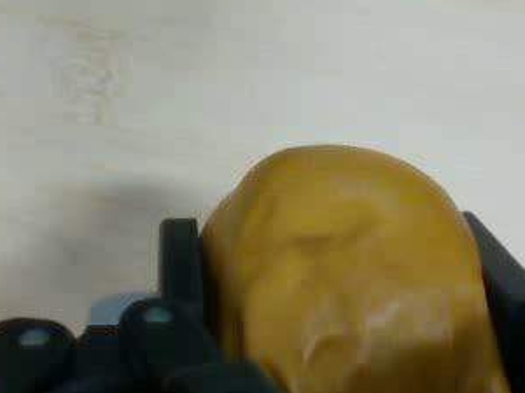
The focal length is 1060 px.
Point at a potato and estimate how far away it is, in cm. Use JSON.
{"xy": [359, 287], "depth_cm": 15.4}
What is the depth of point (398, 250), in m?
0.159
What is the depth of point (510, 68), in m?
0.256
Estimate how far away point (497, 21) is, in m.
0.258
